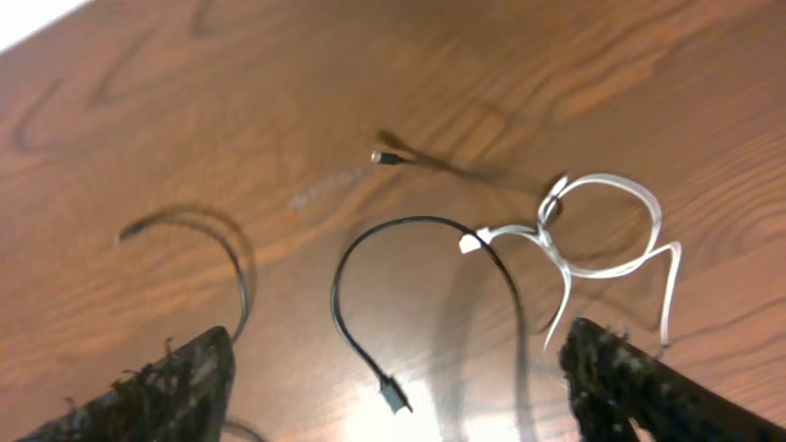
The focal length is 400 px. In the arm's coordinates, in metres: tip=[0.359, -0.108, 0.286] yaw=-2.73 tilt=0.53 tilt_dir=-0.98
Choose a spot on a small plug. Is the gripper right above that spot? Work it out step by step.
Small plug: pixel (391, 391)
Going straight down, the gripper lands at: (422, 283)
Offset right in the image: about -0.031 m
Offset up in the image: about -0.105 m
Image right, in the arm's axes = (cos(yaw), sin(yaw)) = (cos(-2.73), sin(-2.73)) = (-0.916, -0.400)
Image up, in the arm's axes = (-sin(yaw), cos(yaw)) = (0.400, -0.916)
Move = offset right * image right + offset up * image up = -0.031 * (-0.916, -0.400) + (-0.105) * (0.400, -0.916) = (-0.014, 0.109) m
New position = tip + move = (0.359, -0.108) + (-0.014, 0.109) = (0.345, 0.001) m
Length of the move = sqrt((-0.014)^2 + 0.109^2) = 0.110 m
Lined up (within 0.02 m)? 0.110 >= 0.02, so no
